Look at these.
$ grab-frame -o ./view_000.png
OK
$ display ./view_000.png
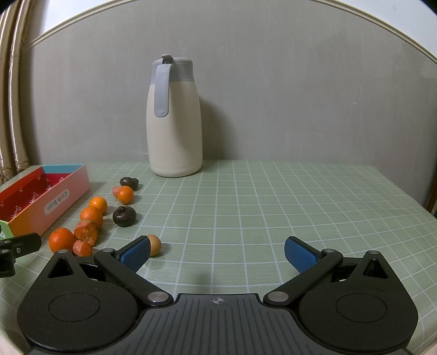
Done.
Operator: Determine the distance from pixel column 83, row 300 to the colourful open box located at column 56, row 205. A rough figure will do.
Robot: 342mm
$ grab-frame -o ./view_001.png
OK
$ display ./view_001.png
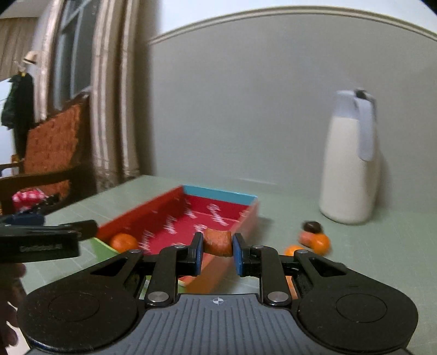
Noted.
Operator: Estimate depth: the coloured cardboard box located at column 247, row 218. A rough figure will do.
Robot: 307mm
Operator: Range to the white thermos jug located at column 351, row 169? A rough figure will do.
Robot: 322mm
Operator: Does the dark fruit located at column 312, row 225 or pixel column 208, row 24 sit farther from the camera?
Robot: pixel column 208, row 24
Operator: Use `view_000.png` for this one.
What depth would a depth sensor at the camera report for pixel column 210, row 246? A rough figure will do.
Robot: 255mm
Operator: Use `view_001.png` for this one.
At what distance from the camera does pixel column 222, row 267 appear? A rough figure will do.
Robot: 242mm
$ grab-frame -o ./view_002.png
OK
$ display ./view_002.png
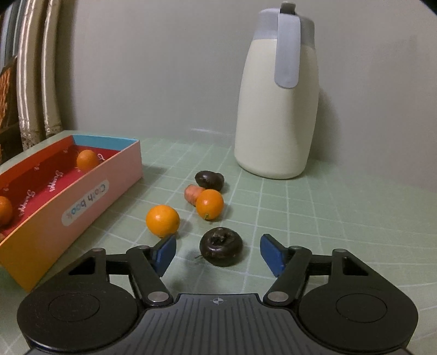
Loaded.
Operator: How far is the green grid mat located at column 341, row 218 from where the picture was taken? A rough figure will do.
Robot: 234mm
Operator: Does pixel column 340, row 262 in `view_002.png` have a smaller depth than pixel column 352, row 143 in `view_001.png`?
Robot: yes
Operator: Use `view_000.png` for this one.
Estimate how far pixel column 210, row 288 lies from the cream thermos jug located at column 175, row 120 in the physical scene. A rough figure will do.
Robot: 323mm
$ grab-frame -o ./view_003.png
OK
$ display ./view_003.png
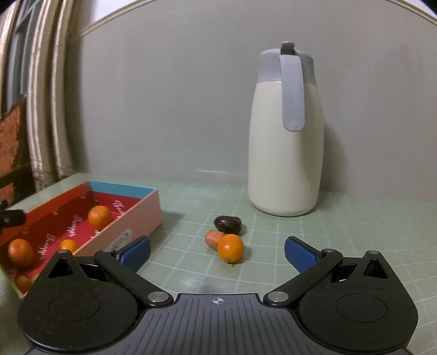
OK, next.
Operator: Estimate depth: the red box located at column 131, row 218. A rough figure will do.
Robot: 233mm
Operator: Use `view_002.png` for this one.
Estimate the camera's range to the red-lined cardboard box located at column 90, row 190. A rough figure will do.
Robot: 189mm
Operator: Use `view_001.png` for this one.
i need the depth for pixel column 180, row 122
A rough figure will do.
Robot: 666mm
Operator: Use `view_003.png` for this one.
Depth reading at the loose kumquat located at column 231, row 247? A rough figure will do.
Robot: 218mm
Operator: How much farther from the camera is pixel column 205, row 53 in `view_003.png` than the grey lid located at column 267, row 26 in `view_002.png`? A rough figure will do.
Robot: 192mm
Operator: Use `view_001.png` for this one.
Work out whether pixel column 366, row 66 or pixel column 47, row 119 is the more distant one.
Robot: pixel column 47, row 119
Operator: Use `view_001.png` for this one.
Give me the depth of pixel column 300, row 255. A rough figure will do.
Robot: 84mm
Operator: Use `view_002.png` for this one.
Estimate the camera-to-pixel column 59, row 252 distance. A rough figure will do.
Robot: 151mm
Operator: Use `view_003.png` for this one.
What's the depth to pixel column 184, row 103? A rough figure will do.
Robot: 465mm
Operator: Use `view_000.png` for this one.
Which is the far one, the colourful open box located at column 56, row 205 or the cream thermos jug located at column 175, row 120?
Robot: the cream thermos jug
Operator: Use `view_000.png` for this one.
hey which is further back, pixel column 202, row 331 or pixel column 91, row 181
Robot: pixel column 91, row 181
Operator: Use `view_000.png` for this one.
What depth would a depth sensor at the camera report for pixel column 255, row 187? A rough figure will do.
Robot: 412mm
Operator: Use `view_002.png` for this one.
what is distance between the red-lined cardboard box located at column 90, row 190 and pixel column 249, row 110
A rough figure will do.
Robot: 234mm
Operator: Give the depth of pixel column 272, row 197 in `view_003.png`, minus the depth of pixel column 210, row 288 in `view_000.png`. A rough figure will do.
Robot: 118mm
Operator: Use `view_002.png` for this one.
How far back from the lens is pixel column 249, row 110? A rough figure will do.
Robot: 281mm
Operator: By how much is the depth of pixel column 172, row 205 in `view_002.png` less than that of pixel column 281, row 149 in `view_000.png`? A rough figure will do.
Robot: 324mm
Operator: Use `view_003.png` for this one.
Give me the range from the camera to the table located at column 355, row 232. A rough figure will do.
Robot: 259mm
